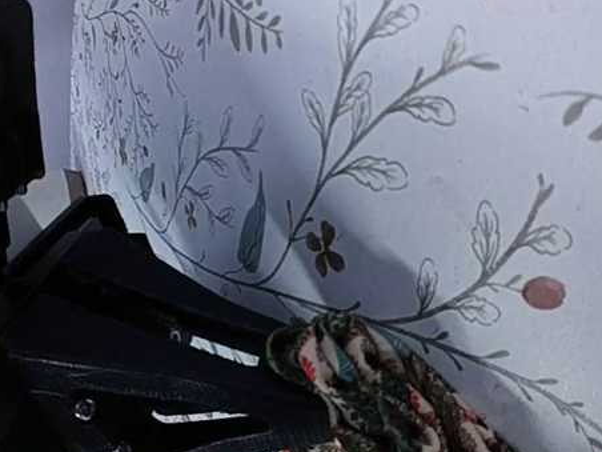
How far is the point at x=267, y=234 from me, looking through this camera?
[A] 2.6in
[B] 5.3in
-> [B]
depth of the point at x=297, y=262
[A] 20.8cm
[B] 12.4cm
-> [B]
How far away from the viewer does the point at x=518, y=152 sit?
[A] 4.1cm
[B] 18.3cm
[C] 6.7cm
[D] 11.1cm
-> [C]
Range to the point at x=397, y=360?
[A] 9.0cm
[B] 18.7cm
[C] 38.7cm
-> [A]
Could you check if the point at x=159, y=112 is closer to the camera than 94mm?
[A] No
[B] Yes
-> [A]
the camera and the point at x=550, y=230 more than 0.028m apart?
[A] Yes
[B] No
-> [A]
